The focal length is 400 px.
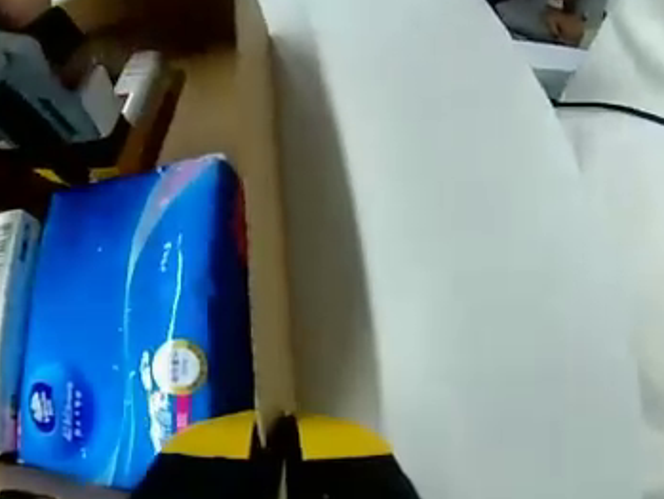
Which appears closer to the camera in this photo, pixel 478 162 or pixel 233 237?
pixel 233 237

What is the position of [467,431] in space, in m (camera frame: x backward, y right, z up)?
(-0.167, 0.066, -0.083)

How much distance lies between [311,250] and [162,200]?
0.263 feet

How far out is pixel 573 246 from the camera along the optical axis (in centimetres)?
19.3

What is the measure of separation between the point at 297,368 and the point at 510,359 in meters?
0.10

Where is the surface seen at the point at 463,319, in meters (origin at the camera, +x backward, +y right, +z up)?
(-0.185, 0.064, -0.033)

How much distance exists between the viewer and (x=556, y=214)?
200mm

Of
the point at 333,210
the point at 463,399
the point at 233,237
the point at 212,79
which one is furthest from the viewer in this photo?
the point at 212,79

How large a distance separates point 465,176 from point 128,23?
23.3 centimetres

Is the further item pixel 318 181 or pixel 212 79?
pixel 212 79

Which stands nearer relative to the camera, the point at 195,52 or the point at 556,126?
the point at 556,126

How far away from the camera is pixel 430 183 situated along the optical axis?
210 mm

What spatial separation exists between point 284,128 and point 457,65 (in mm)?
124

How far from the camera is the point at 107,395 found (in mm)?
121

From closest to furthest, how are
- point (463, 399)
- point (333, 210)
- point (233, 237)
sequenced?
point (233, 237)
point (463, 399)
point (333, 210)

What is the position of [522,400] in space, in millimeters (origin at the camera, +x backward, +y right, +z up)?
(-170, 94, -72)

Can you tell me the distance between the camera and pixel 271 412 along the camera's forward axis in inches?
4.14

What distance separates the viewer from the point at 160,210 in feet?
0.48

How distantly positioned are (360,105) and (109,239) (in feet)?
0.53

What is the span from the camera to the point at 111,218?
5.78 inches

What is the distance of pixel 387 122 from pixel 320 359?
5.33 inches

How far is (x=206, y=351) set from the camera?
12.9cm

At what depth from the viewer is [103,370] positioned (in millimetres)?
124
